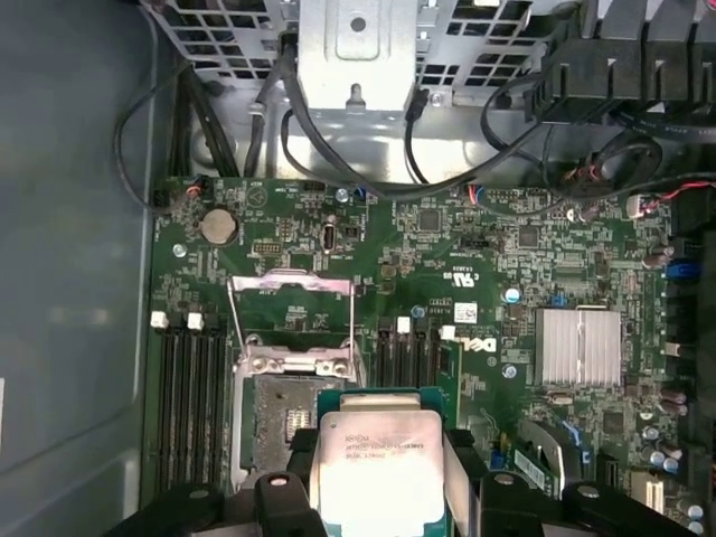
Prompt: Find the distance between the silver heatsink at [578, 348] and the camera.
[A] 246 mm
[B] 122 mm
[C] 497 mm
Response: A

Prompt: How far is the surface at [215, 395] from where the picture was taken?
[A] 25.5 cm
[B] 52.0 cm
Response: A

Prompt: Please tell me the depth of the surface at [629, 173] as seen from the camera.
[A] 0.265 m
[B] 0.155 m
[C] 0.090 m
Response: A

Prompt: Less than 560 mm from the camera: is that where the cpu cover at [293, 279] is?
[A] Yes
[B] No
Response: A

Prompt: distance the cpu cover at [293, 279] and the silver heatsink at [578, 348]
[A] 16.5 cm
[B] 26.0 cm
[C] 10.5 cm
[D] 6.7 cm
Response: A

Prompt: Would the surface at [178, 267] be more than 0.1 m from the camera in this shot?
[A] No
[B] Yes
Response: B

